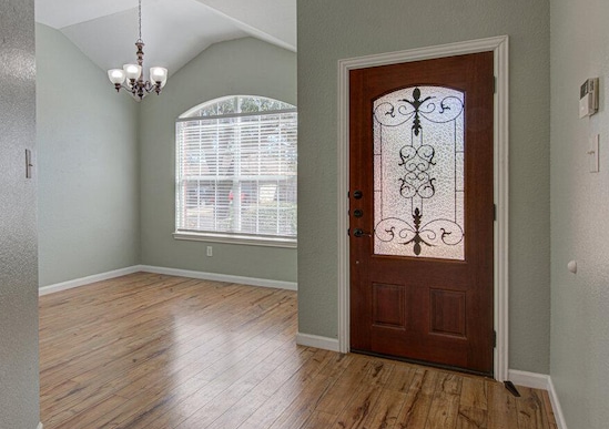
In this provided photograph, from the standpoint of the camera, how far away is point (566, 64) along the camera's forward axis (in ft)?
6.62

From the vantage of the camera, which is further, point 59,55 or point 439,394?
point 59,55

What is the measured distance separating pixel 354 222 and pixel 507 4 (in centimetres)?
173

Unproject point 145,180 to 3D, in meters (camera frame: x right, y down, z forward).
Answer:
(-2.36, -0.51, 6.12)

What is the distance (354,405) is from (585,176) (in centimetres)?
168

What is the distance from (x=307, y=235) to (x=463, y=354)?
1390 millimetres

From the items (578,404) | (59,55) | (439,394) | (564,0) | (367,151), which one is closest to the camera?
(578,404)

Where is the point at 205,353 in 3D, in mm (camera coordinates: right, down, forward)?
(-750, 1055, 3123)

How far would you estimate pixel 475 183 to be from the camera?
2.67m

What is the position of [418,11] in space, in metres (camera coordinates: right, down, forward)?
(0.79, -1.40, 2.79)

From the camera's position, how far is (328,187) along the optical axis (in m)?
3.13

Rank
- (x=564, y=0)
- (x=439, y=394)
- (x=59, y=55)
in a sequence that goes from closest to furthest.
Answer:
(x=564, y=0) < (x=439, y=394) < (x=59, y=55)

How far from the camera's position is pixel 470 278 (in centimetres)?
270

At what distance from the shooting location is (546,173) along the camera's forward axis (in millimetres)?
2484

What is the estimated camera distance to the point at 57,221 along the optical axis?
5040mm

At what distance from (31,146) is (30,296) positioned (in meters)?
0.69

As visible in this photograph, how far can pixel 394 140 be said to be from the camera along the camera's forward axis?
2.90 meters

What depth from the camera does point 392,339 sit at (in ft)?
9.72

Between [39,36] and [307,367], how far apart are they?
472cm

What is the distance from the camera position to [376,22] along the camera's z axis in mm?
2932

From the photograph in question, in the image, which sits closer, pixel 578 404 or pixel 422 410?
pixel 578 404

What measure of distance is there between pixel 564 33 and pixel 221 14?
348 cm

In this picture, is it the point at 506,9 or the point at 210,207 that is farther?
the point at 210,207
